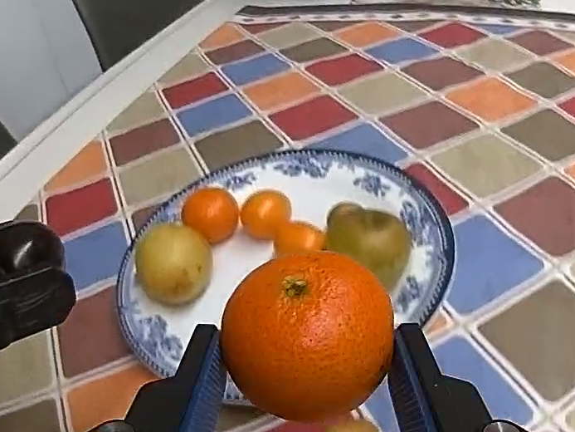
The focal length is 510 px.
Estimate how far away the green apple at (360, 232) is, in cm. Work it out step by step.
Actual size ≈ 5.4 cm
Edge pixels: (330, 211), (407, 264)
Size in the image = √((407 - 330)² + (264 - 211)²) = 93 px
Depth = focal length × actual size / size in the image = 510 × 5.4 / 93 = 29.6 cm
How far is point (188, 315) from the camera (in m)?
0.301
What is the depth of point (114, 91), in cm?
60.8
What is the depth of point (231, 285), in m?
0.319
